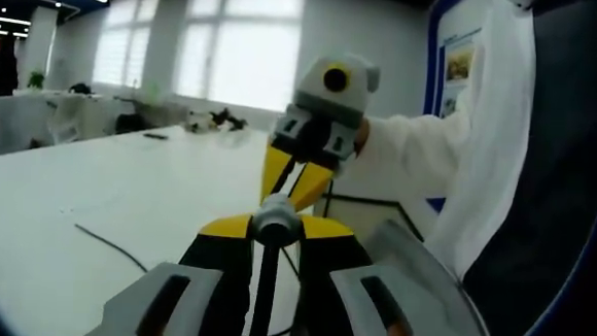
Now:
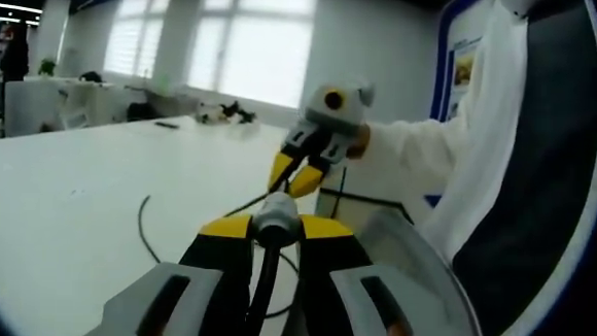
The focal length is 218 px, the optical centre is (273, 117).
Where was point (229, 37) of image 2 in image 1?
[216, 43]
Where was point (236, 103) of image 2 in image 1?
[226, 110]
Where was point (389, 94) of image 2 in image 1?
[381, 93]
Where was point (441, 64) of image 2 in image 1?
[432, 61]
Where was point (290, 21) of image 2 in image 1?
[277, 24]
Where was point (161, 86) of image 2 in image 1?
[149, 95]
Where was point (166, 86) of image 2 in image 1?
[155, 95]
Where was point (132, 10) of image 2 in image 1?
[119, 19]
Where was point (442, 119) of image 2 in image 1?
[437, 115]
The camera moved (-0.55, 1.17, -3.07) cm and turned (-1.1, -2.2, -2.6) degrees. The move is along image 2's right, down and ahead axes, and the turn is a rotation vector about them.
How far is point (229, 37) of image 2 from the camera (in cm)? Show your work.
Match in image 1: (216, 43)
Lens distortion: small
Corrected for the turn = (216, 43) rotated by (1.1, 2.2, 2.6) degrees = (228, 37)
Shift in x = 228 - 229 = -1 px, too small to triangulate
Depth ≈ 257.8 cm
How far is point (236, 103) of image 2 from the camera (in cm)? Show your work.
Match in image 1: (226, 110)
Lens distortion: small
Corrected for the turn = (226, 110) rotated by (1.1, 2.2, 2.6) degrees = (235, 104)
Shift in x = 235 - 236 = -1 px, too small to triangulate
Depth ≈ 194.8 cm
